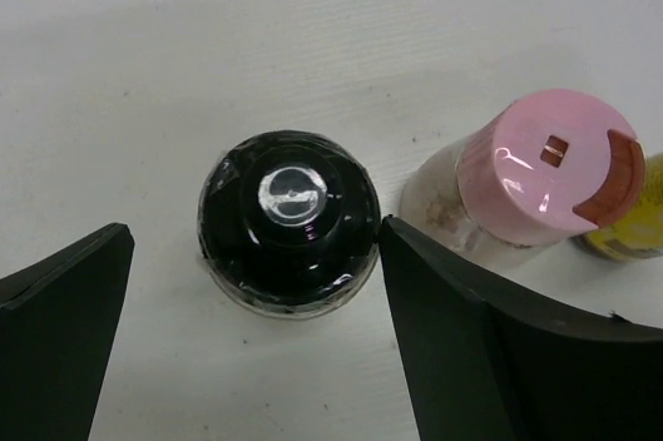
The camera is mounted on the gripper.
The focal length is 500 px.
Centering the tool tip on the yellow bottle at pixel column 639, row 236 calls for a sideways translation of 0.16 meters right.
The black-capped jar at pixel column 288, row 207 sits 0.13 meters from the camera.
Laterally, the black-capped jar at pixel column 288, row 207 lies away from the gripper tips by 0.01 meters right.
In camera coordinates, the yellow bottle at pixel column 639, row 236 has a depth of 0.20 meters.
